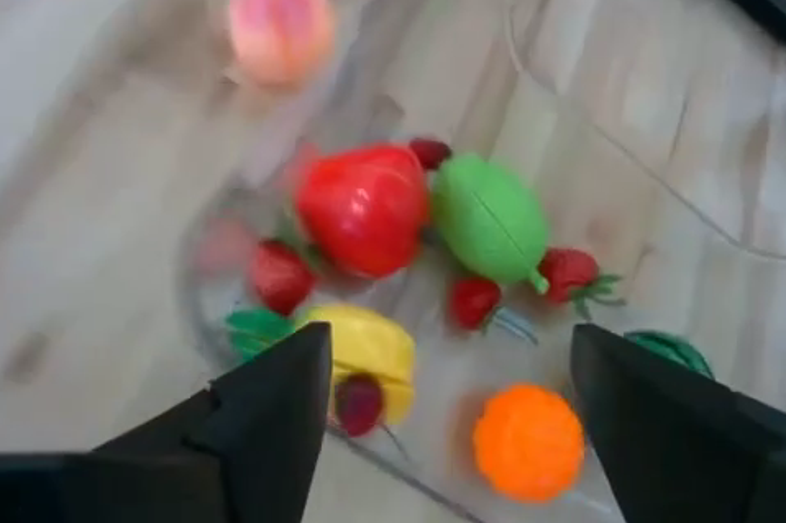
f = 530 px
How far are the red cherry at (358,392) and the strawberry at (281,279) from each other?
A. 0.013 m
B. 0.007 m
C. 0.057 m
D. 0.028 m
C
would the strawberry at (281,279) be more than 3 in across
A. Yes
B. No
B
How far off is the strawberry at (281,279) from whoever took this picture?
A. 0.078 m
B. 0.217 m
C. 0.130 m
B
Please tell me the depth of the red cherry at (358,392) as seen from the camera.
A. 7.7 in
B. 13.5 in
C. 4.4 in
A
